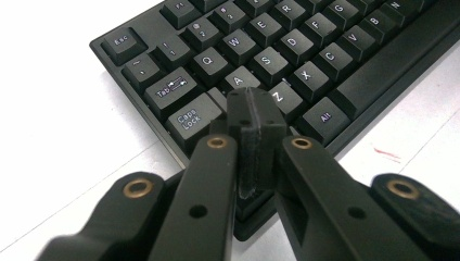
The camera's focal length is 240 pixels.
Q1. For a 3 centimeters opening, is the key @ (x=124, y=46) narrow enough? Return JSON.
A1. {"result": true}

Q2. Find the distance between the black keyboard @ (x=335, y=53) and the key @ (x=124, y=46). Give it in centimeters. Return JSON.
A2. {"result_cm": 10.9}

